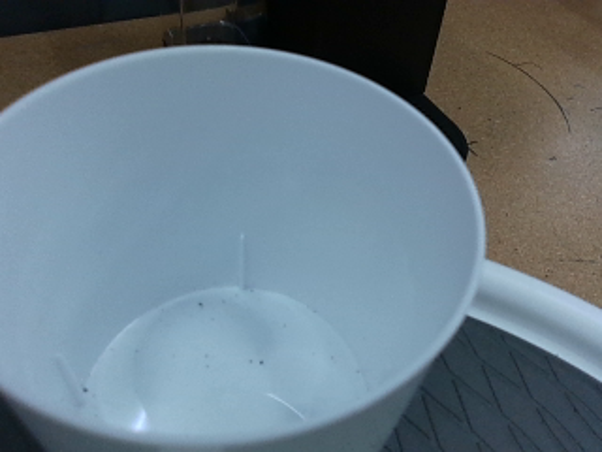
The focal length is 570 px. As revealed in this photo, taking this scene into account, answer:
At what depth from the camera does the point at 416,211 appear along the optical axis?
0.10 metres

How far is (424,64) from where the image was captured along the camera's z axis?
1.656 feet

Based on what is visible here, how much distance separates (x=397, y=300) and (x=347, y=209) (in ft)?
0.07

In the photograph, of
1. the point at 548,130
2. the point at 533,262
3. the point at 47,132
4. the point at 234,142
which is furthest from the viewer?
the point at 548,130

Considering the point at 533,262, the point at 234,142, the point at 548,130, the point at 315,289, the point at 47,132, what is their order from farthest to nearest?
1. the point at 548,130
2. the point at 533,262
3. the point at 315,289
4. the point at 234,142
5. the point at 47,132

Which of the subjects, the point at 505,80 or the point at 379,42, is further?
the point at 505,80

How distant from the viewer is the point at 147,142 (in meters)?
0.11

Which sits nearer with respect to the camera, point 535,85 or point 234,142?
point 234,142

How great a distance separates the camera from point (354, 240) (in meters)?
0.12

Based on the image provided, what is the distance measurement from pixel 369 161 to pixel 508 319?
8.2 centimetres

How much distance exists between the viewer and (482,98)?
0.59 metres

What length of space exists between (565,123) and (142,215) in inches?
21.21

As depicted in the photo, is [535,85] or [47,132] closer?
[47,132]

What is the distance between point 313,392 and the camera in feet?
0.44

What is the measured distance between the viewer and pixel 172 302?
145 millimetres

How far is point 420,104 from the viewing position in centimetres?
52.0

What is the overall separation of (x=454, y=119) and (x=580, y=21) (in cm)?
31.6

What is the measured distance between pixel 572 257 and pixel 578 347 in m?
0.31

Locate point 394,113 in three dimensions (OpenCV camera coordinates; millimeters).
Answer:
(14, -19, 98)

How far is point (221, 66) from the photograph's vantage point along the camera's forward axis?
10.4cm

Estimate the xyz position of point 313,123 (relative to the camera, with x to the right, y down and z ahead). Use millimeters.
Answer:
(1, -20, 111)

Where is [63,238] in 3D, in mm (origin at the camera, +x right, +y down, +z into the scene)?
(-46, 2, 107)

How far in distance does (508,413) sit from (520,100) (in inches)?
19.79
